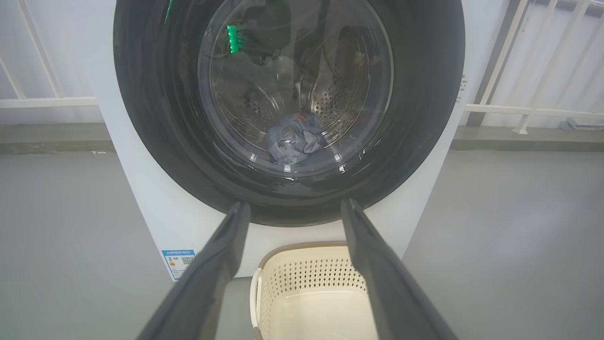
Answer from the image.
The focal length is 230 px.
**Question:** How much extra distance from the camera does the spot at pixel (547, 191) have compared with the spot at pixel (468, 280)? Reply in plain English.
**Answer:** It's 40.6 centimeters deeper.

**Question:** How much distance separates the camera from the spot at pixel (70, 114)? Reply in plain English.
**Answer:** The spot at pixel (70, 114) sits about 105.4 centimeters away.

**Question:** Which sits further from the lens, the spot at pixel (426, 285) or the spot at pixel (533, 140)? Reply in plain English.
**Answer:** I think the spot at pixel (533, 140).

